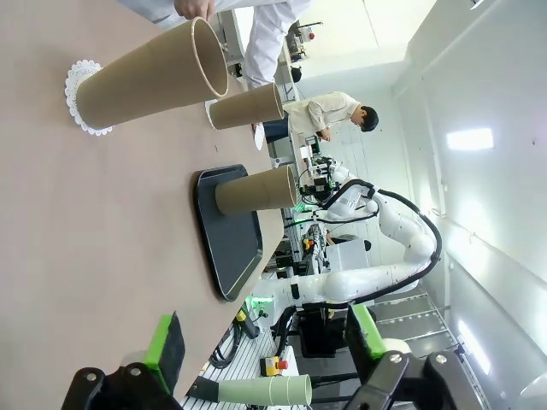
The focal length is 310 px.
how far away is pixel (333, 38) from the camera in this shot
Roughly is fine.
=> About 429 cm.
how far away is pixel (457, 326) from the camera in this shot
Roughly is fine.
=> About 341 cm.
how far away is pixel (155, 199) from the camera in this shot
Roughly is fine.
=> About 43 cm.
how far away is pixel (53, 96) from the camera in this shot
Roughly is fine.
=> About 24 cm.
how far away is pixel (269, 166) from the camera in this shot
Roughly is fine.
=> About 129 cm.
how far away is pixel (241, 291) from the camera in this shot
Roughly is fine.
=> About 70 cm.
